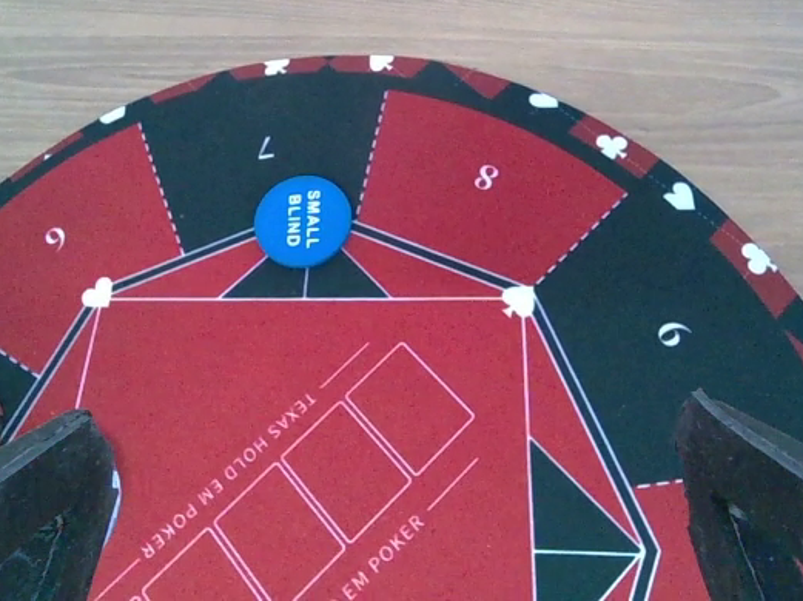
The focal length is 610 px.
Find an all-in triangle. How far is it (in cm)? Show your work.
Position in the image: (567, 520)
Edge pixels: (535, 546), (586, 495)
Size in pixels = √((586 − 535)² + (546 − 495)²) = 72 px
Physical size ≈ 2.9 cm
Distance from the camera = focal length × physical size / size in pixels = 610 × 2.9 / 72 = 24.6 cm
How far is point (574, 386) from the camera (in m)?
0.258
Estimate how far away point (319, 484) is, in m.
0.253
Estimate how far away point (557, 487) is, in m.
0.243
